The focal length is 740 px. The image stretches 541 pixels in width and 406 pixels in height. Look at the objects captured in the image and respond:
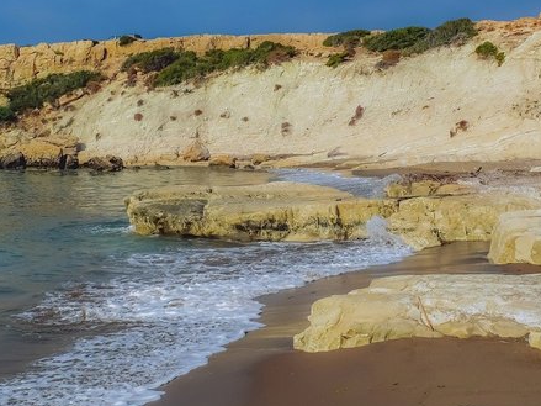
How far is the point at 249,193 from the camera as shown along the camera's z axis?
16.3 metres

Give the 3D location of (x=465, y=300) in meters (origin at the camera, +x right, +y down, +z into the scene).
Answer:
(1.67, 0.84, 6.33)

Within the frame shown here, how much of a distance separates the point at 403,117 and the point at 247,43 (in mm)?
20019

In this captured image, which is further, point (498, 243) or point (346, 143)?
point (346, 143)

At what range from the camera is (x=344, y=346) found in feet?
20.9

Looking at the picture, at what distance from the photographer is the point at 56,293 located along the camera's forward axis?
1027 cm

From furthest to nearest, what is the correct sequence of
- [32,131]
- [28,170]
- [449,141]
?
[32,131], [28,170], [449,141]

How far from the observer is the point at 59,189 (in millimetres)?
27227

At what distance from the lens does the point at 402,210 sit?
13.9 meters

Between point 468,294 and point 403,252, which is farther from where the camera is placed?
point 403,252

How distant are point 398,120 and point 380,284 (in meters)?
30.6

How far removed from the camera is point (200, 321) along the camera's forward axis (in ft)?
27.4

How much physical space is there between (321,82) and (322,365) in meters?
37.2

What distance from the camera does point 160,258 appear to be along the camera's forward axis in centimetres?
1275

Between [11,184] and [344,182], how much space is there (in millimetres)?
13950

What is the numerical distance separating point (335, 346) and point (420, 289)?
37.7 inches

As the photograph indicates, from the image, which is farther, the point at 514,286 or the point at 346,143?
the point at 346,143

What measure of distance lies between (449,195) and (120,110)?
3488cm

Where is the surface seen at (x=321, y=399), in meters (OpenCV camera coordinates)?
(0.36, 1.40, 5.30)

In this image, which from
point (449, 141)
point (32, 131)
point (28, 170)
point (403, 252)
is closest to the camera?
point (403, 252)

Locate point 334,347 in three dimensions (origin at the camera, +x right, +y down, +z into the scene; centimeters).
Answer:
(55, 125, 639)

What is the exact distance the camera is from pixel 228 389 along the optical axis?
5.86m

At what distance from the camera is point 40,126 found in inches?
1934
